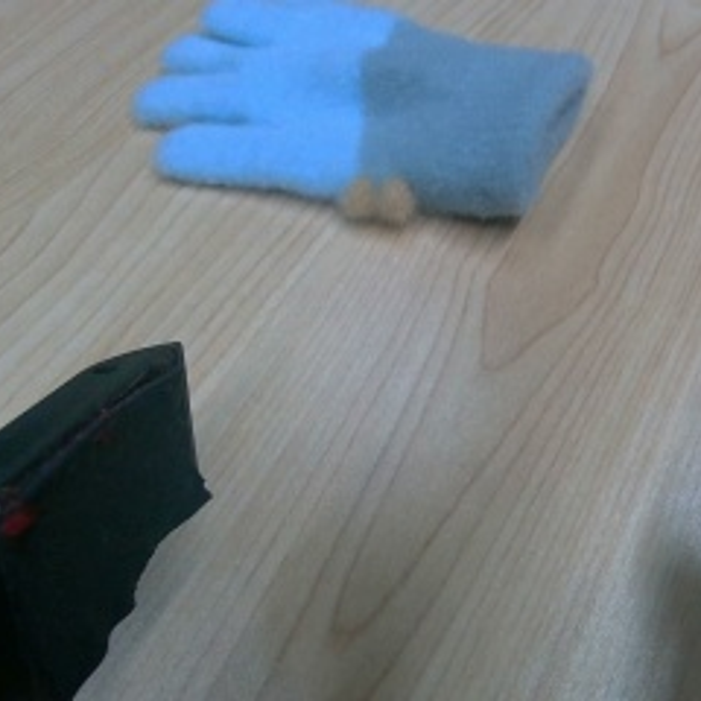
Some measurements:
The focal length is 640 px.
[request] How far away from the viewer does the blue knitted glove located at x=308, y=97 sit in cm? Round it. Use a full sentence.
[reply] The blue knitted glove located at x=308, y=97 appears at a camera distance of 17 cm.
